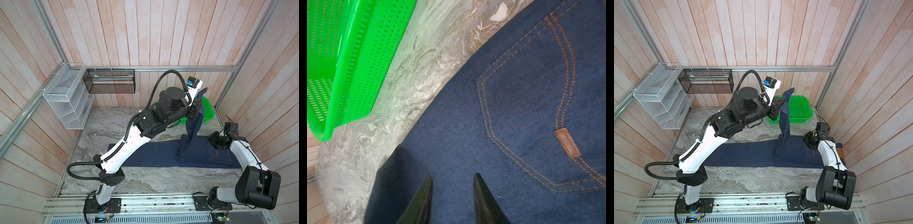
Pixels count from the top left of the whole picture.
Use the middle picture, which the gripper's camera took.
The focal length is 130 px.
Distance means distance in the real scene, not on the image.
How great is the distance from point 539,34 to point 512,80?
4.7 cm

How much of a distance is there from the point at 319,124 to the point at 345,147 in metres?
0.194

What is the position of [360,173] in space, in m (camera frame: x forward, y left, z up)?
(0.385, 0.300, -0.180)

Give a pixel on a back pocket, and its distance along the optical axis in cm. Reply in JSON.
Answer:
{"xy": [523, 101], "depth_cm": 14.2}

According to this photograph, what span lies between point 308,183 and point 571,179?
3.672 ft

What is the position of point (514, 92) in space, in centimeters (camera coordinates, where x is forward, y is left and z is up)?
(14.5, -6.6, 2.1)

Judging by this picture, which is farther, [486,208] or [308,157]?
[308,157]

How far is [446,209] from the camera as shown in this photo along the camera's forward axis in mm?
212

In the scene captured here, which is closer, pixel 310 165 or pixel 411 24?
pixel 411 24

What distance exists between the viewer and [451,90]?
0.186 meters

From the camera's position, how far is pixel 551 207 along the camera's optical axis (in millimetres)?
140

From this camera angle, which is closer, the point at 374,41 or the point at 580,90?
the point at 580,90

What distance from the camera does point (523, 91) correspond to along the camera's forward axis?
0.141 m

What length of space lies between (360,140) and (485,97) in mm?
388

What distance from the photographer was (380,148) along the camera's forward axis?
319mm

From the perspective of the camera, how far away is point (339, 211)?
1.721 ft

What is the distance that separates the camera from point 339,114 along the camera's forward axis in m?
0.226

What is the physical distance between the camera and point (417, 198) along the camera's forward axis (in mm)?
71
